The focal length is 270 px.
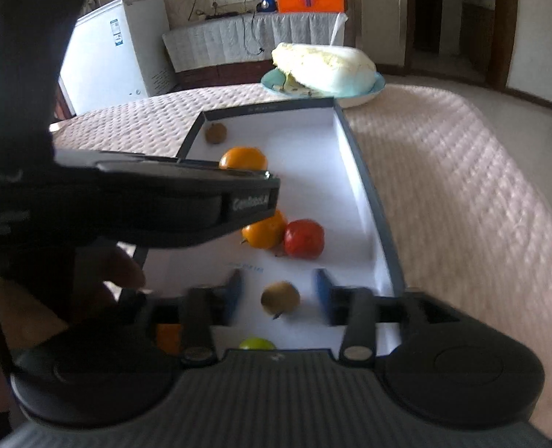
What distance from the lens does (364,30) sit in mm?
1518

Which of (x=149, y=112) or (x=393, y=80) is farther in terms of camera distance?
(x=393, y=80)

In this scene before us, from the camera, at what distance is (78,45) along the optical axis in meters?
1.24

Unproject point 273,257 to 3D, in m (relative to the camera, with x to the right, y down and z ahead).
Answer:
(-0.002, 0.026, 0.210)

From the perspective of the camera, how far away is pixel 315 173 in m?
0.27

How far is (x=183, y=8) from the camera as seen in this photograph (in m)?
1.56

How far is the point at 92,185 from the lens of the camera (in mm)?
57

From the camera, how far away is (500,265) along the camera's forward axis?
0.562 ft

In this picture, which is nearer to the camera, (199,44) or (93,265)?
(93,265)

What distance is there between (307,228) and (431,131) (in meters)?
0.26

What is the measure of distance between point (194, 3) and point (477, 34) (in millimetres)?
2758

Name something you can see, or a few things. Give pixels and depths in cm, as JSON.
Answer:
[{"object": "small yellow-brown fruit", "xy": [280, 297], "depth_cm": 16.7}]

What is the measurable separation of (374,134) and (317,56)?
0.16 meters

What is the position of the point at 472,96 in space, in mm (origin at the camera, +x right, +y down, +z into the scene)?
(1531, -973, 1532)

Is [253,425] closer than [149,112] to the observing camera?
Yes

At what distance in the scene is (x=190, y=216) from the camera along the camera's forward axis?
0.08 meters

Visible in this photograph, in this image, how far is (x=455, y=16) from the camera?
1886 mm

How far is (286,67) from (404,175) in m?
0.29
